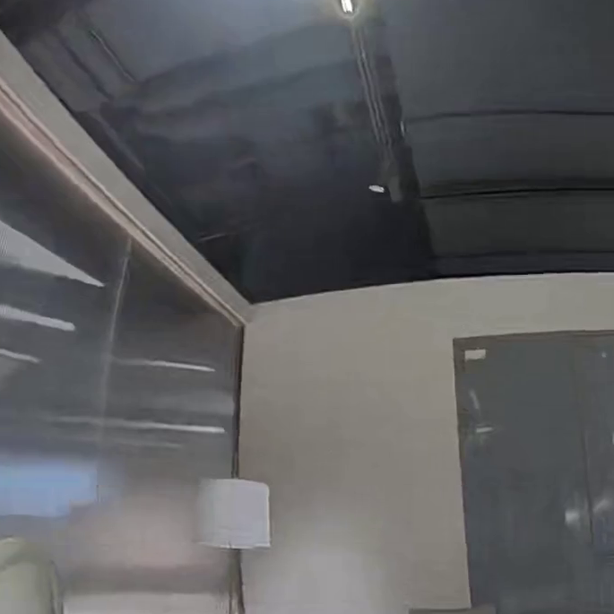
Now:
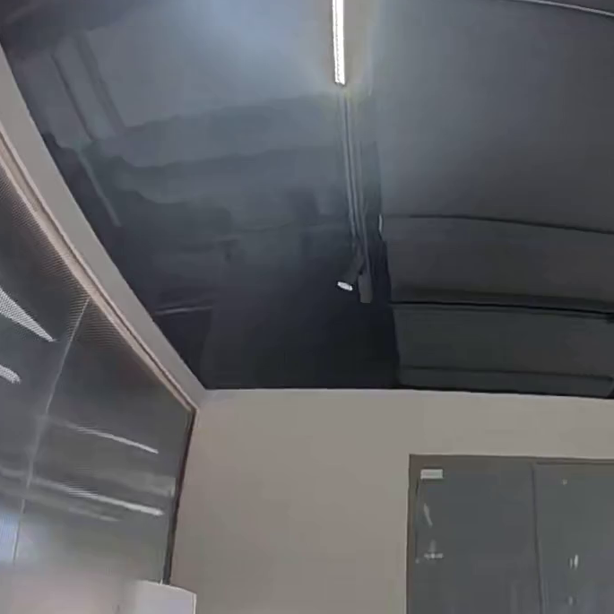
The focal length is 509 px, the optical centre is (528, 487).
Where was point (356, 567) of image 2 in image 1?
[412, 448]
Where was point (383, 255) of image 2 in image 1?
[408, 156]
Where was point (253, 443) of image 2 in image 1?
[303, 346]
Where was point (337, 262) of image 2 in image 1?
[365, 168]
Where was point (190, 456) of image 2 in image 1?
[244, 370]
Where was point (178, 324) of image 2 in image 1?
[218, 247]
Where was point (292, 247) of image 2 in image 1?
[317, 161]
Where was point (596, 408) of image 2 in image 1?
out of view
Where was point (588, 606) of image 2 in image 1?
out of view
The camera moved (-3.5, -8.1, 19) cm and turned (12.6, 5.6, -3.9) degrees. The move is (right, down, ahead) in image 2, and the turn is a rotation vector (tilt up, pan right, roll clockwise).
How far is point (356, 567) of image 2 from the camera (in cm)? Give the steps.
Same point in image 1: (412, 448)
Lens distortion: too large to triangulate
Estimated depth: about 256.8 cm
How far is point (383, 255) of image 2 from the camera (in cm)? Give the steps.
Same point in image 1: (408, 156)
Lens distortion: too large to triangulate
Estimated depth: about 205.9 cm
